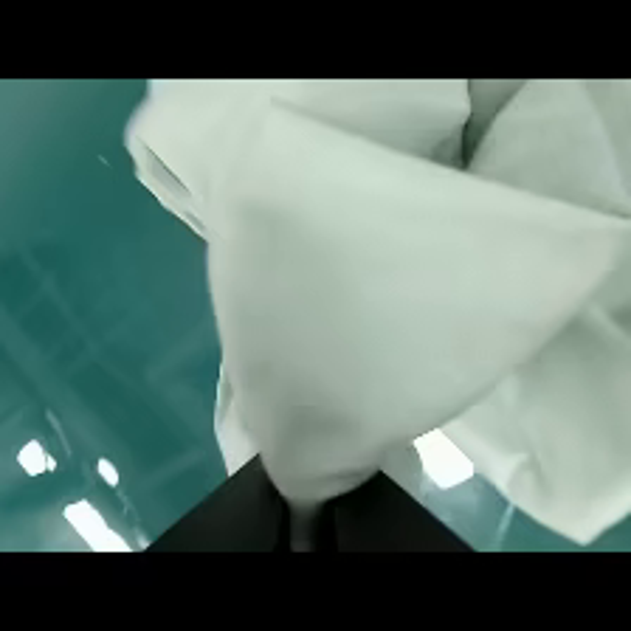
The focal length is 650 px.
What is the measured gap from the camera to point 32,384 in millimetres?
551

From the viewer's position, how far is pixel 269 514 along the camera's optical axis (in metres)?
0.121

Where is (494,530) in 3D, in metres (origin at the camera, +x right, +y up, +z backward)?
(0.152, -0.125, -0.447)

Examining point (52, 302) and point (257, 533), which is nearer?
point (257, 533)

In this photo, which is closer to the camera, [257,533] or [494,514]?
[257,533]

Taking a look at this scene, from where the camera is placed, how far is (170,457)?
1.722ft

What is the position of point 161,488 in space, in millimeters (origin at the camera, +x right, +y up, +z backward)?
(-93, -115, -539)

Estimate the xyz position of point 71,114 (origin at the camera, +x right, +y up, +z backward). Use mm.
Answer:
(-142, 166, -455)

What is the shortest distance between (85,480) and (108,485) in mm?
23

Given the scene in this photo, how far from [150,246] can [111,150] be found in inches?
2.79

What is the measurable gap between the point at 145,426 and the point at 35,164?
21.7 centimetres

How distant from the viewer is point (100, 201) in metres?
0.469

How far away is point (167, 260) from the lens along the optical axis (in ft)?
1.532

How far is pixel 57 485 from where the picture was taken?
0.575m

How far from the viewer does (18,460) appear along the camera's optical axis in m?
0.581

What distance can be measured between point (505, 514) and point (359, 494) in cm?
35.2

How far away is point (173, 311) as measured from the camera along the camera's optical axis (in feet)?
1.572

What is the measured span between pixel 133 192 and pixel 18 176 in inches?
3.83

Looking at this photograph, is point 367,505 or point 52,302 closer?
point 367,505

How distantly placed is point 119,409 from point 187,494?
89 millimetres

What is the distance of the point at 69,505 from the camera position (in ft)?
1.907
